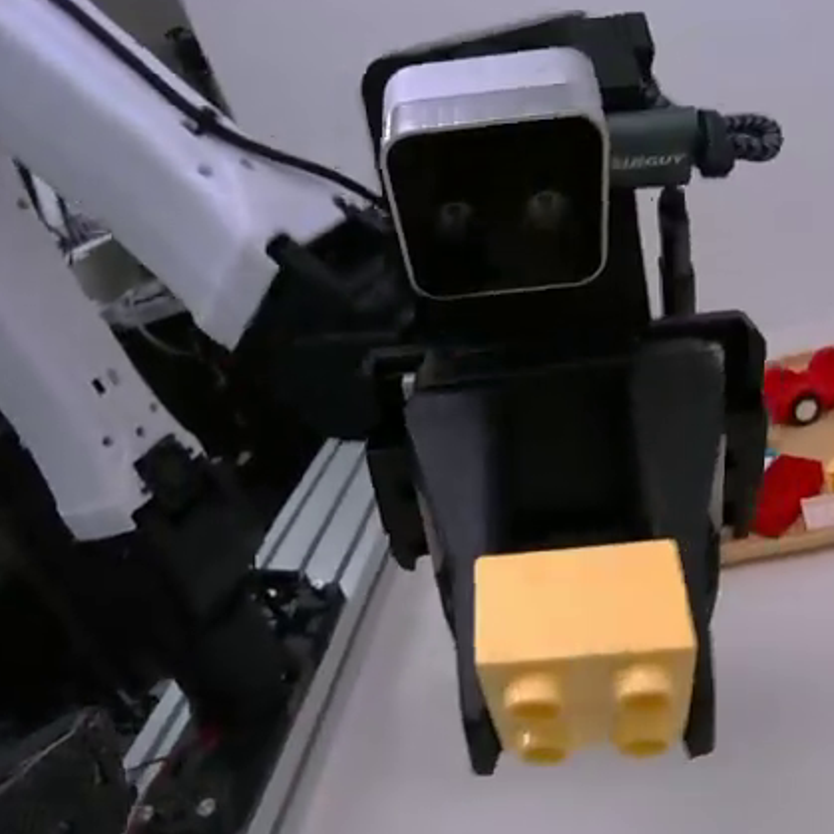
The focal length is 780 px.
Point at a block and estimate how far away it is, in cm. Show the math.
Position in the image: (588, 624)
Endpoints: (476, 665), (696, 643)
Size in pixels = √((696 − 476)² + (665 − 643)²) = 221 px
Real size ≈ 3.1 cm
Depth = focal length × real size / size in pixels = 780 × 3.1 / 221 = 10.9 cm
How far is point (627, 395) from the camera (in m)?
0.174
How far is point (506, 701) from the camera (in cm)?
11.5
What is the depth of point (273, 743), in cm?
44.6
